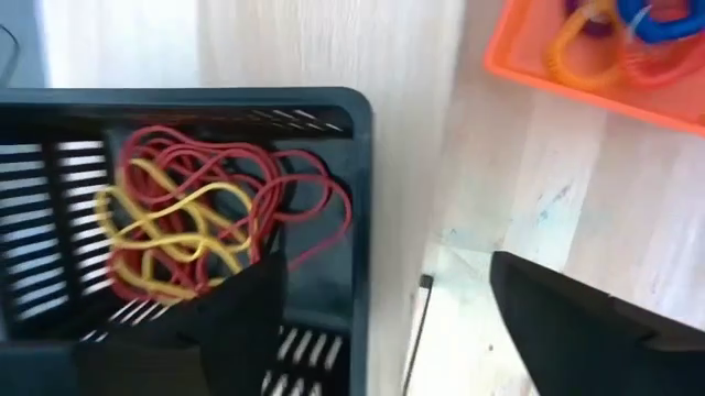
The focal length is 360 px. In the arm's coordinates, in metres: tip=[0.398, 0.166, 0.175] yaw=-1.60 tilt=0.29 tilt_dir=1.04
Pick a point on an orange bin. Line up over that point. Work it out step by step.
Orange bin: pixel (669, 106)
Where the gripper would land: (428, 178)
Gap right in the picture ≈ 0.153 m
Gap up in the picture ≈ 0.053 m
Picture right, in the arm's axes = (cos(yaw), sin(yaw)) = (cos(-1.60), sin(-1.60)) = (-0.029, -1.000)
Picture up, in the arm's axes = (-sin(yaw), cos(yaw)) = (1.000, -0.029)
Move = gap right · picture right + gap up · picture up = 0.153 · (-0.029, -1.000) + 0.053 · (1.000, -0.029) = (0.049, -0.155) m
New position = tip + move = (0.398, 0.166) + (0.049, -0.155) = (0.447, 0.011) m
Distance to move = √(0.049² + (-0.155)²) = 0.163 m
Lined up already (within 0.02 m)? 0.163 ≥ 0.02, so no
